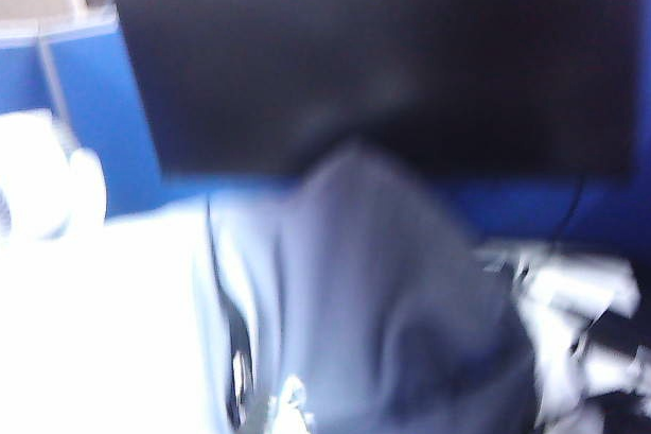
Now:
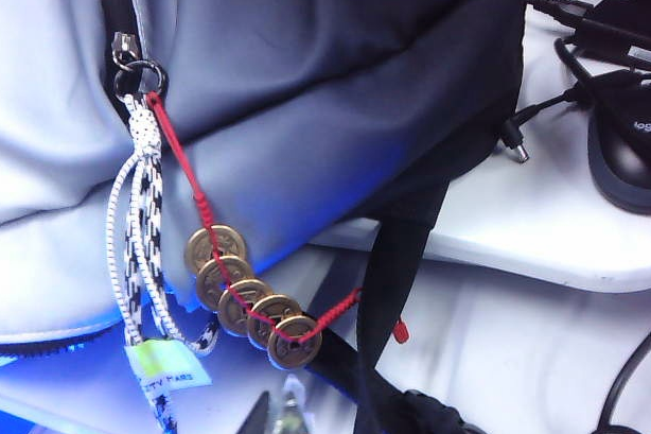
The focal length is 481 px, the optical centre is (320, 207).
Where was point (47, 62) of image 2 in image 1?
[192, 389]
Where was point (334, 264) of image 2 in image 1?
out of view
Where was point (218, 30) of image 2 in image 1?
[314, 374]
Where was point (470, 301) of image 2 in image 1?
out of view
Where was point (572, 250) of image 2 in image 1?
out of view
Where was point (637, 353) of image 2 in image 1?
out of view
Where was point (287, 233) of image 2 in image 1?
out of view
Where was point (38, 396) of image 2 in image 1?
out of view
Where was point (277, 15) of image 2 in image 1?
[357, 369]
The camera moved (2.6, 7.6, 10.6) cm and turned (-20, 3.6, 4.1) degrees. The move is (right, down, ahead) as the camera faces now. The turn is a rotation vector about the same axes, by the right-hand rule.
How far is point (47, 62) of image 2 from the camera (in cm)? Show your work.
Same point in image 1: (192, 389)
Lens distortion: small
Without the rotation = (192, 389) rotated by (20, -3.6, -4.1) degrees = (176, 224)
Disparity in y = 224 - 62 = 162 px
Pixels from centre = 224 - 207 = 17 px
Depth = (focal length * move down - pixels from centre * move ahead) / disparity = (481 * 7.6 - 17 * 10.6) / 162 = (3655.6 - 180.2) / 162 = 3475.4 / 162 = 21.5 cm
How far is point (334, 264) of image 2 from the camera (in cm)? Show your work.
Same point in image 1: out of view, so can't triangulate
Depth ≈ 31.9 cm
